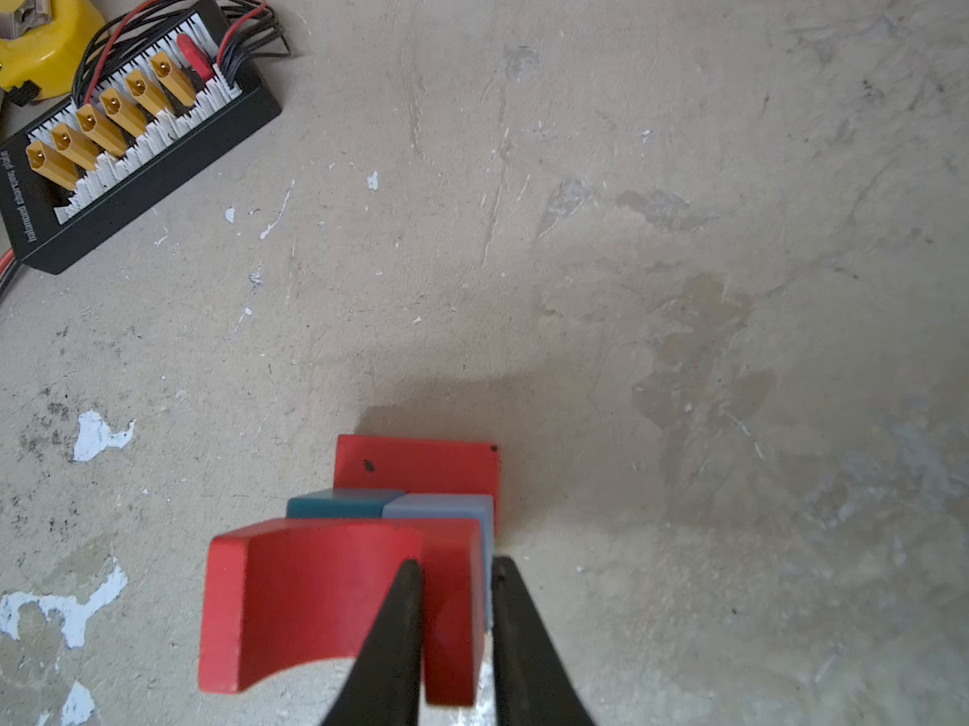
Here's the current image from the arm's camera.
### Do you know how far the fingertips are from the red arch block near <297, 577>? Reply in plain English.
36mm, roughly.

